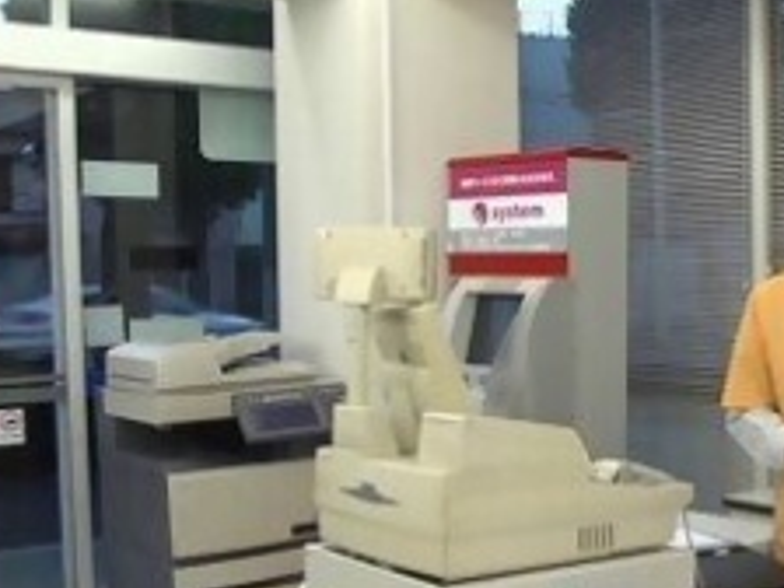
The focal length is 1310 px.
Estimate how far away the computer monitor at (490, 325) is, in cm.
370.7
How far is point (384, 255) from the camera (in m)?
2.195
